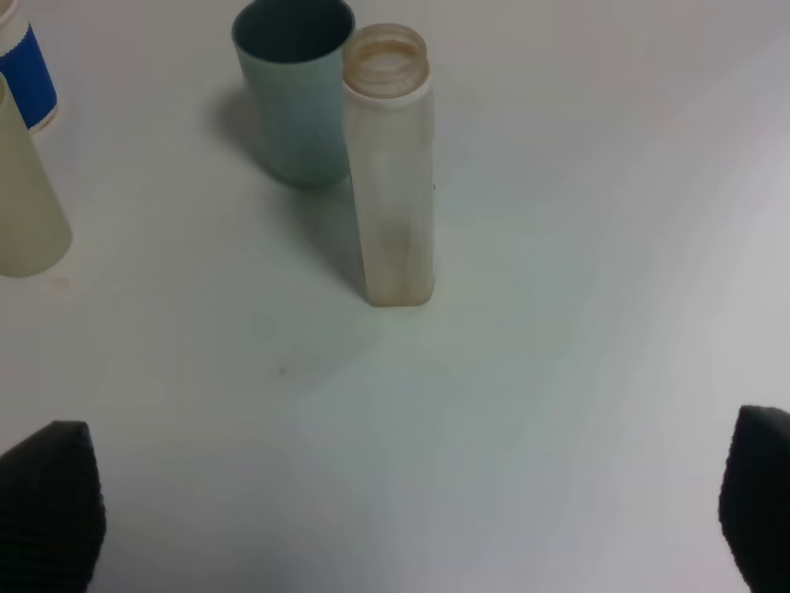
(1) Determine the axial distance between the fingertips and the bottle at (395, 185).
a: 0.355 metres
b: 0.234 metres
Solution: b
